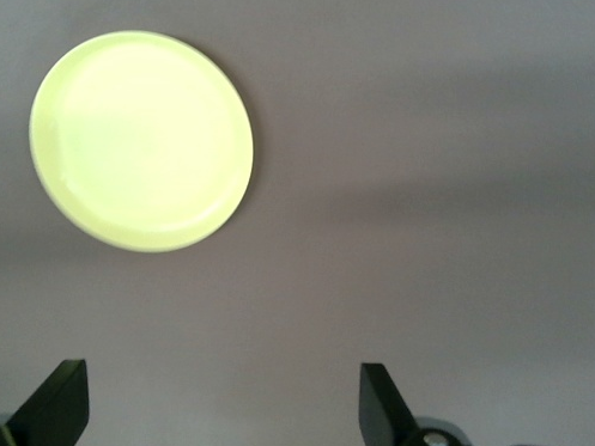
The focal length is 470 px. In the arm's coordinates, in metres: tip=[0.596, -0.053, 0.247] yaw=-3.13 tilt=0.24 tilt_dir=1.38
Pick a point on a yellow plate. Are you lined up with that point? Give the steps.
Yellow plate: at (143, 144)
Where the gripper would land: (257, 174)
Error right in the image ≈ -0.098 m
Error up in the image ≈ 0.028 m
Image right, in the arm's axes = (cos(yaw), sin(yaw)) = (cos(-3.13), sin(-3.13)) = (-1.000, -0.012)
Image up, in the arm's axes = (-sin(yaw), cos(yaw)) = (0.012, -1.000)
Move = error right · image right + error up · image up = -0.098 · (-1.000, -0.012) + 0.028 · (0.012, -1.000) = (0.098, -0.027) m
Target = tip + move = (0.596, -0.053) + (0.098, -0.027) = (0.694, -0.080) m
Length of the move = √(0.098² + (-0.027)²) = 0.102 m
Lined up (within 0.02 m)? 0.102 ≥ 0.02, so no
